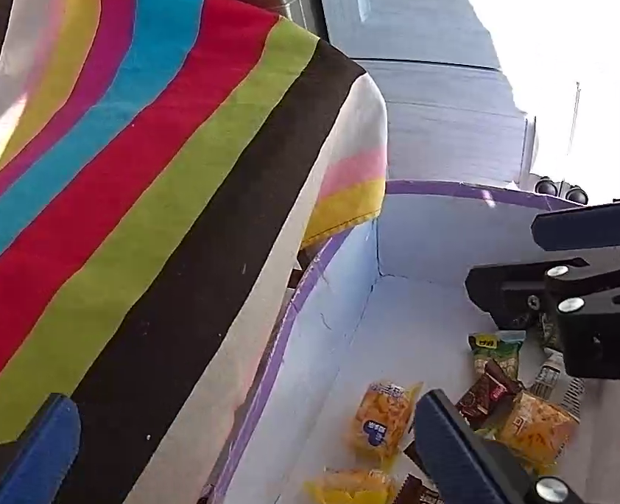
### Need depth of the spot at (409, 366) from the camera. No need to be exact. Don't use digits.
thirty-eight centimetres

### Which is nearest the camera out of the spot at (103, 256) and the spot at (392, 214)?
the spot at (103, 256)

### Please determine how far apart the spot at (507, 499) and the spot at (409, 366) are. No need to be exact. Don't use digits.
thirty-two centimetres

